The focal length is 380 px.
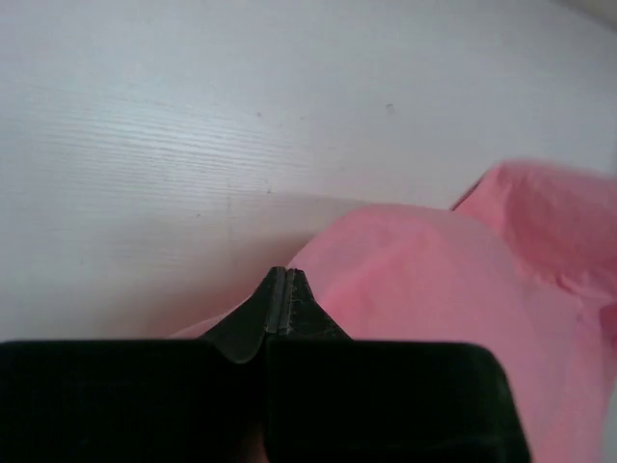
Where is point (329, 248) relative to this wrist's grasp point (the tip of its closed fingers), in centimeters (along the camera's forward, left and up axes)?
(16.2, -2.8, 0.6)

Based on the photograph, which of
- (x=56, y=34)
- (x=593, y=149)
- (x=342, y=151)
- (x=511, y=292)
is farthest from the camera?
(x=593, y=149)

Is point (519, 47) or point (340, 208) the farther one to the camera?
point (519, 47)

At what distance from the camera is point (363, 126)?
341 millimetres

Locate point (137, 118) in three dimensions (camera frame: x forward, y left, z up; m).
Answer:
(0.267, 0.117, 0.083)

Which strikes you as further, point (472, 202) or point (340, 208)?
point (472, 202)

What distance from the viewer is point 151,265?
27.4 centimetres

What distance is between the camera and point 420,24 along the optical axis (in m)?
0.36

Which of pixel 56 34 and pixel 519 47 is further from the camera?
pixel 519 47

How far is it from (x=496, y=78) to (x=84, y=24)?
1.276 feet

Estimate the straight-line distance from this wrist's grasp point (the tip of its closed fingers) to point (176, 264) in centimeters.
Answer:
15.7

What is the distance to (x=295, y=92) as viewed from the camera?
31.4 centimetres

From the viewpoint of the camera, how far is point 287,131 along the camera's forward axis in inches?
12.30

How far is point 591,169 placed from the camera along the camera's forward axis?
474 mm

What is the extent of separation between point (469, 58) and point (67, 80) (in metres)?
0.37

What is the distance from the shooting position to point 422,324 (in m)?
0.33

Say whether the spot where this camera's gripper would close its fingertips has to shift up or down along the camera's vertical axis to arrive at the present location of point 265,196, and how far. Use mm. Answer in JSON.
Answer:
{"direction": "up", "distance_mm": 48}

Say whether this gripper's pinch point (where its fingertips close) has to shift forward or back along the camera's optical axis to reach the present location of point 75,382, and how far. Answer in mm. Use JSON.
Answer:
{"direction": "back", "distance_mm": 118}

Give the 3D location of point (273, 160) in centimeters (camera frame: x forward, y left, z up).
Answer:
(30.8, 2.3, 6.1)

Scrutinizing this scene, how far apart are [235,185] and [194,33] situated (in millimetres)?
117

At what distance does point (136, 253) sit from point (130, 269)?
12 mm

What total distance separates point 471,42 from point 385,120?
0.470 ft

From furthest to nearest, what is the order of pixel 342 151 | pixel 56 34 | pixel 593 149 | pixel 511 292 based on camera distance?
1. pixel 593 149
2. pixel 511 292
3. pixel 342 151
4. pixel 56 34

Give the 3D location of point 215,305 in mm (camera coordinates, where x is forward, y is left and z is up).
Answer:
(292, 66, -54)

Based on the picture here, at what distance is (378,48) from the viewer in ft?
1.13

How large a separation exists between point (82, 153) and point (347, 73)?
0.731ft

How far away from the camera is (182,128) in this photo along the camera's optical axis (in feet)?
0.92
